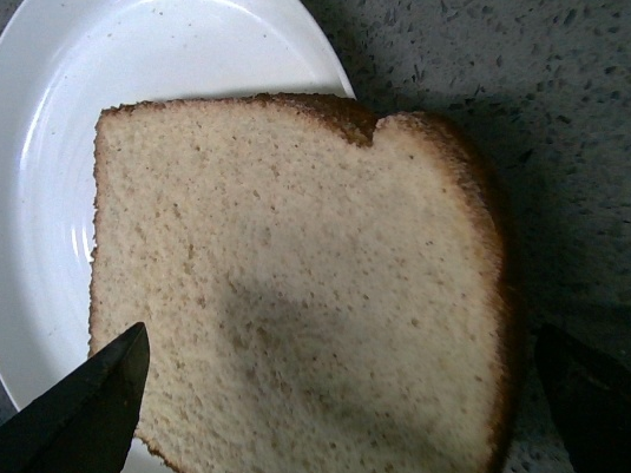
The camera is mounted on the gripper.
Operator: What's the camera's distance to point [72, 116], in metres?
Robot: 0.184 metres
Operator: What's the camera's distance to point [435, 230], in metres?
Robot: 0.092 metres
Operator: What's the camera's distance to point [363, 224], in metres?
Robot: 0.100 metres
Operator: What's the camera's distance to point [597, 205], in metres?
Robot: 0.108 metres
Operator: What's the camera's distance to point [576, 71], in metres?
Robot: 0.108 metres
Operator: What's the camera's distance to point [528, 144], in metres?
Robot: 0.113 metres
